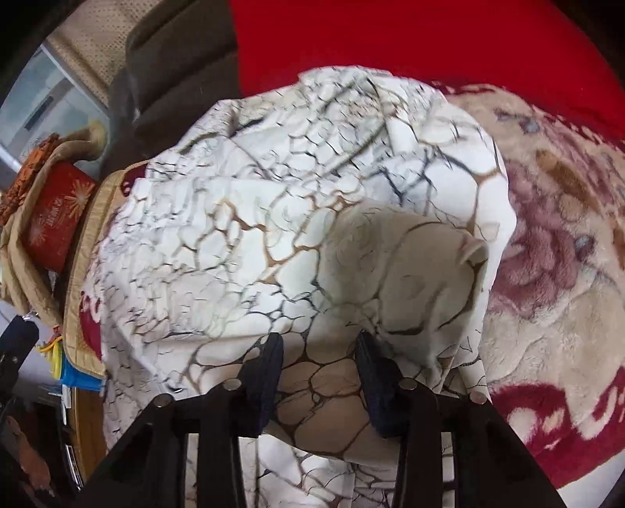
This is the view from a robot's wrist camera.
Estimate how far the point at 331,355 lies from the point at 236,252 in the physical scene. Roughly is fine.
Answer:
~10 cm.
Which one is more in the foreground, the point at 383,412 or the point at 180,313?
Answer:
The point at 383,412.
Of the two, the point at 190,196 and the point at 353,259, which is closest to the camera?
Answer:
The point at 353,259.
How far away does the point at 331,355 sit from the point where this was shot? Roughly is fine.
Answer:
~12 cm.
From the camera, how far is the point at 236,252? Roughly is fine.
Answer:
~16 cm.
